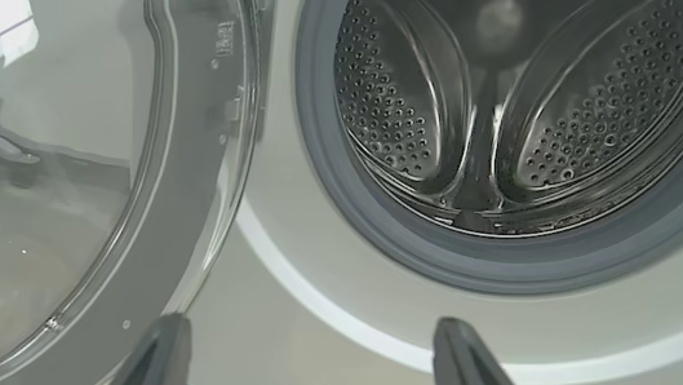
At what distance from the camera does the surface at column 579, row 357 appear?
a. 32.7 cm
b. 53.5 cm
b
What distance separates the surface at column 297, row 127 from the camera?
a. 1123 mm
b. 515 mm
b
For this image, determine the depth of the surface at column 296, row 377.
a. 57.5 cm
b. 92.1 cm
a
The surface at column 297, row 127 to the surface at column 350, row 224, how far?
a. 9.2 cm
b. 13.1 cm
a
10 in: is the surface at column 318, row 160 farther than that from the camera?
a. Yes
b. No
a
